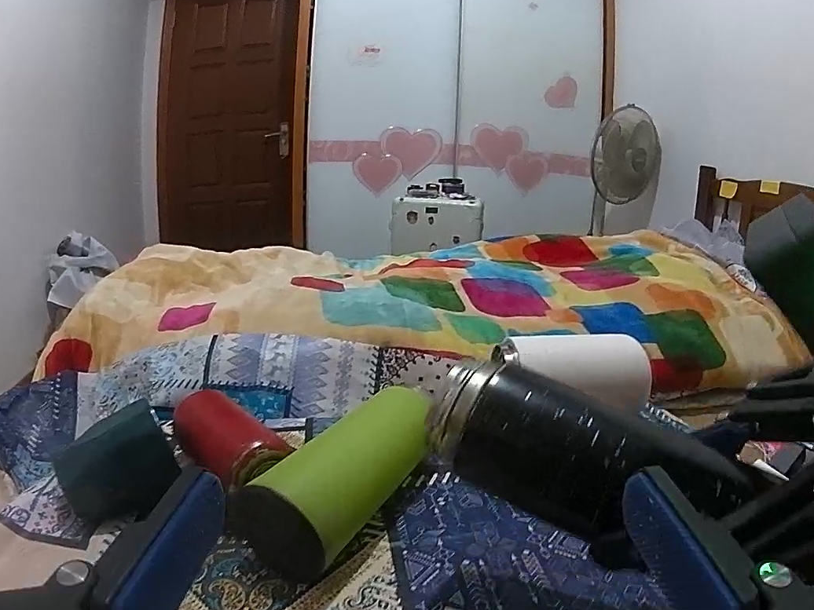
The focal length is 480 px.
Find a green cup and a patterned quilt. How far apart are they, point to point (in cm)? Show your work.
Green cup: pixel (308, 505), depth: about 23.7 cm
Patterned quilt: pixel (709, 332), depth: about 87.4 cm
Gap across the image: about 65.5 cm
Depth gap = 87.4 - 23.7 = 63.7 cm
Total distance = sqrt(gap across the image^2 + depth gap^2) = sqrt(65.5^2 + 63.7^2) = 91.4 cm
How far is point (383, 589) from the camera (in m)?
0.249
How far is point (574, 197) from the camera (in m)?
2.342
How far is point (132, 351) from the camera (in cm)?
63.1
